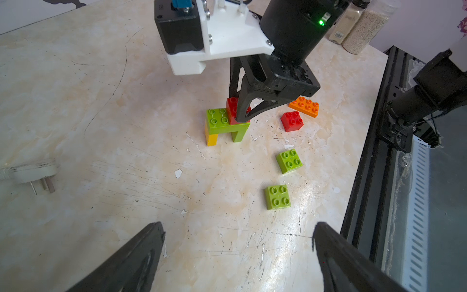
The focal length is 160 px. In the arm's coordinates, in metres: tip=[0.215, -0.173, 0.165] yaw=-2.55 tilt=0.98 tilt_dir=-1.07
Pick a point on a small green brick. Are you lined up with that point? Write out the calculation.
Small green brick: at (278, 199)
Going straight down, the gripper lands at: (220, 234)
Error right in the picture ~ 0.086 m
Error up in the picture ~ 0.044 m
Picture right, in the arm's axes = (cos(yaw), sin(yaw)) = (cos(-2.55), sin(-2.55)) = (-0.830, -0.558)
Picture up, in the arm's axes = (-sin(yaw), cos(yaw)) = (0.558, -0.830)
Move = error right * picture right + error up * picture up = 0.086 * (-0.830, -0.558) + 0.044 * (0.558, -0.830) = (-0.047, -0.085) m
New position = tip + move = (0.215, -0.173) + (-0.047, -0.085) = (0.168, -0.258) m
Length of the move = sqrt((-0.047)**2 + (-0.085)**2) = 0.097 m
Lined up (within 0.02 m)? 0.097 >= 0.02, so no
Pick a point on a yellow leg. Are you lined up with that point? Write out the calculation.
Yellow leg: at (211, 138)
Going straight down, the gripper lands at: (220, 234)
Error right in the picture ~ -0.020 m
Error up in the picture ~ 0.128 m
Picture right, in the arm's axes = (cos(yaw), sin(yaw)) = (cos(-2.55), sin(-2.55)) = (-0.830, -0.558)
Picture up, in the arm's axes = (-sin(yaw), cos(yaw)) = (0.558, -0.830)
Move = error right * picture right + error up * picture up = -0.020 * (-0.830, -0.558) + 0.128 * (0.558, -0.830) = (0.088, -0.095) m
New position = tip + move = (0.215, -0.173) + (0.088, -0.095) = (0.303, -0.268) m
Length of the move = sqrt(0.088**2 + (-0.095)**2) = 0.129 m
Lined up (within 0.02 m)? 0.129 >= 0.02, so no
